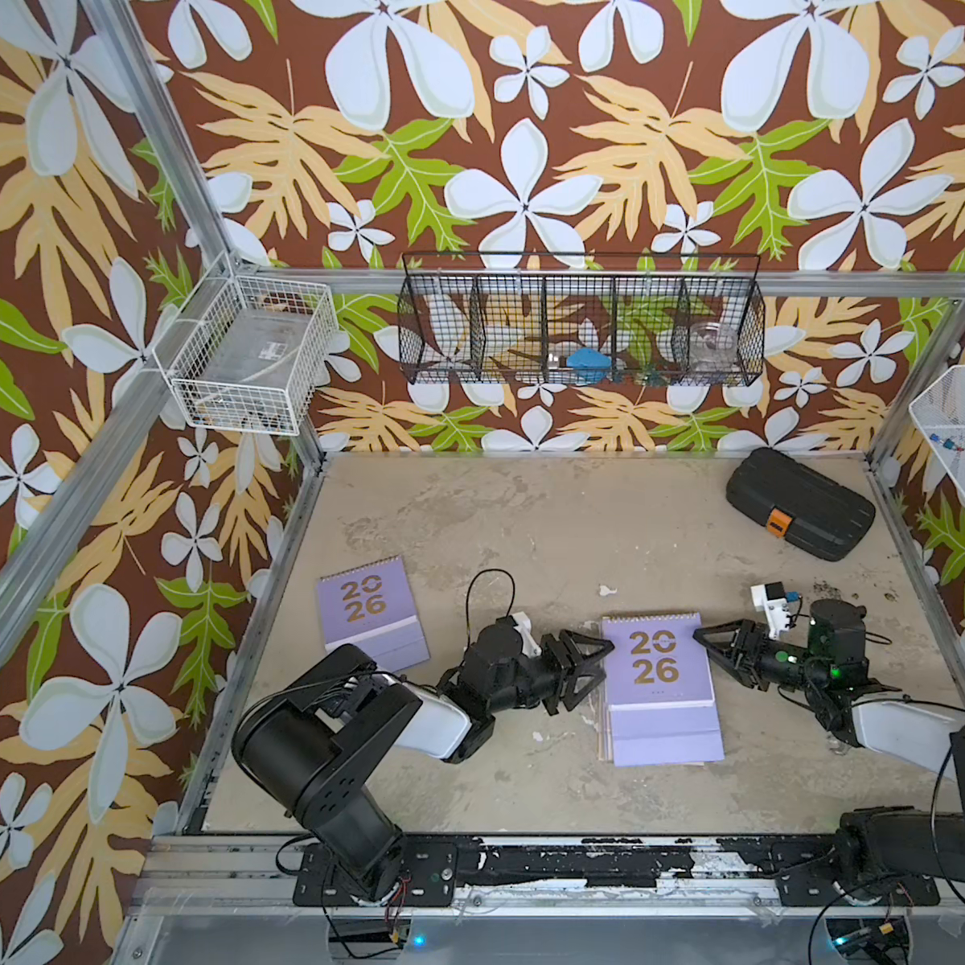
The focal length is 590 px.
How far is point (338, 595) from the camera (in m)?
1.014
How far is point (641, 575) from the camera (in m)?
1.059
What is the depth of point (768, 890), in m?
0.749
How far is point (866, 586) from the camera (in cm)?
103.8
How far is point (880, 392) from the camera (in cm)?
114.9
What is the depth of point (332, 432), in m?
1.229
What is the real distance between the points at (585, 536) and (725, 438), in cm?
39.0
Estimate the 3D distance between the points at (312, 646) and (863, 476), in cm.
109.5
